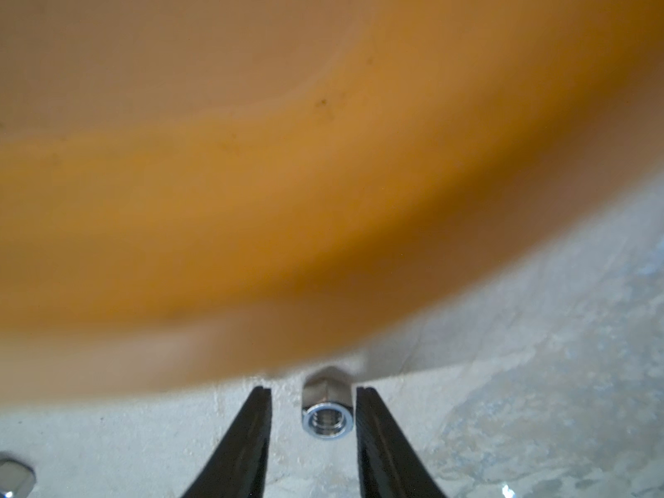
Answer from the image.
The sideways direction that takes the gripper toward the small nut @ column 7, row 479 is left.
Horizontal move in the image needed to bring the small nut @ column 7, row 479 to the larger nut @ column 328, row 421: right.
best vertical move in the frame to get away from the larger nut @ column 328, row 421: up
